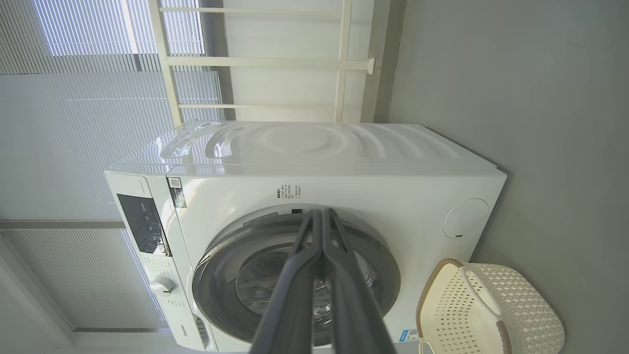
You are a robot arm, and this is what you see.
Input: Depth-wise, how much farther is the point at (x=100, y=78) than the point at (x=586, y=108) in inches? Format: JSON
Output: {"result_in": 28.7}
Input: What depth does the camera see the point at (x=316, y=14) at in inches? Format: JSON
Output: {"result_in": 39.4}
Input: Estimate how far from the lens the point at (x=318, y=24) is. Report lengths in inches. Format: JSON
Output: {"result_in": 40.1}
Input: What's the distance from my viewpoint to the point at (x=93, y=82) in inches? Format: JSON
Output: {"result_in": 40.8}
